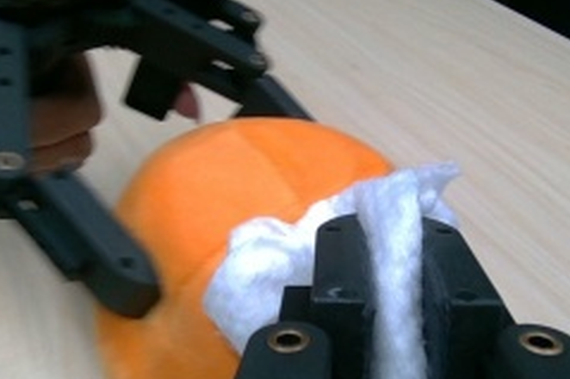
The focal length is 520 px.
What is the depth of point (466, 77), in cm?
45.5
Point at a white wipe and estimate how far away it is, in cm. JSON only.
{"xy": [270, 258], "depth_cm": 9.6}
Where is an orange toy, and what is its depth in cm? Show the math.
Position in the image: (249, 168)
Edges: (110, 377), (300, 123)
Span in pixels = √((300 − 110)² + (377 − 123)²) = 317 px
Actual span ≈ 8.7 cm
Distance from the camera = focal length × actual span ÷ span in pixels = 520 × 8.7 ÷ 317 = 14.3 cm
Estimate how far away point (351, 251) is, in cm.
8.6
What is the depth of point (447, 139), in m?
0.378
